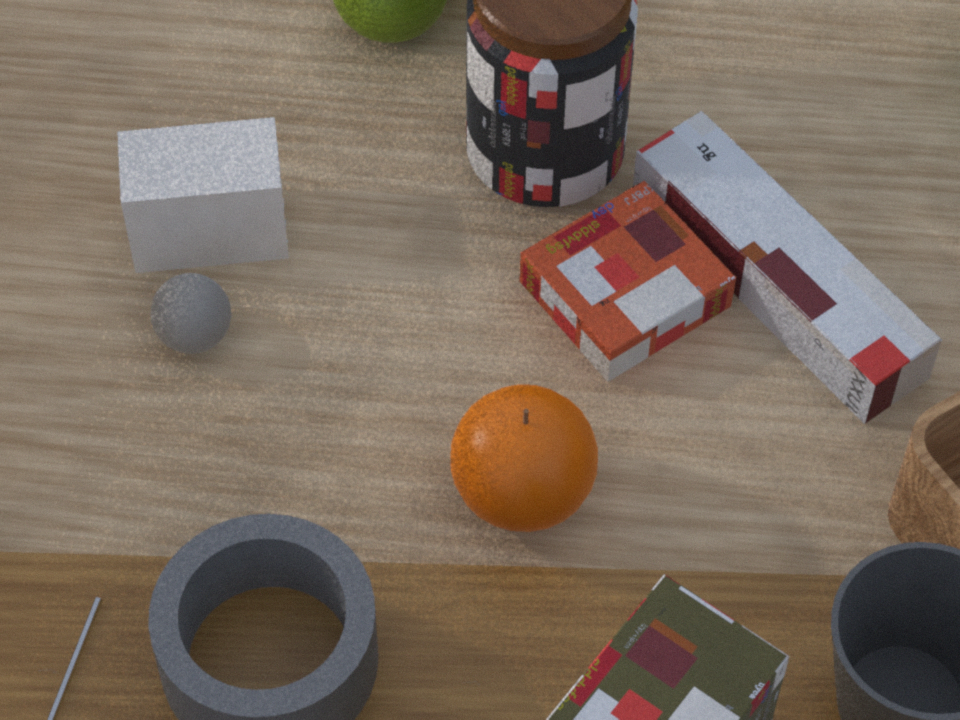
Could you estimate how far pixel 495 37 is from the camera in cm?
112.1

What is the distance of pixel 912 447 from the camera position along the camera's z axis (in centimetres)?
105.6

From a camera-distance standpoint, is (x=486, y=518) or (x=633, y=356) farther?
(x=633, y=356)

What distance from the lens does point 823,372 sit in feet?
3.776

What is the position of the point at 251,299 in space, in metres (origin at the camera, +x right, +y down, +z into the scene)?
(-0.118, -0.031, 1.184)

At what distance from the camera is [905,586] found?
1.038 meters

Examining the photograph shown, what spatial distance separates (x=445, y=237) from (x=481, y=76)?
0.098m

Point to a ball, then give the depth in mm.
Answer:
(190, 313), 1135 mm

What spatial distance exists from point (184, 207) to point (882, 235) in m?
0.366

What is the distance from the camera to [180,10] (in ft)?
4.241

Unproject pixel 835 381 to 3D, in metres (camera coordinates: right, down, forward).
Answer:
(0.178, 0.011, 1.145)

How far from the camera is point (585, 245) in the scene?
3.839 ft

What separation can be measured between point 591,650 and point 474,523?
88 mm

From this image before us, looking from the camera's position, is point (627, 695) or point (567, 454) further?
point (567, 454)

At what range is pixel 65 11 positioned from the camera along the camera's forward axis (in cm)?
129.2

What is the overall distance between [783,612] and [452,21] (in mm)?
404

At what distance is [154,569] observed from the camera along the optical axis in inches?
43.18

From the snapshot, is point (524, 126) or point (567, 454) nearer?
point (567, 454)
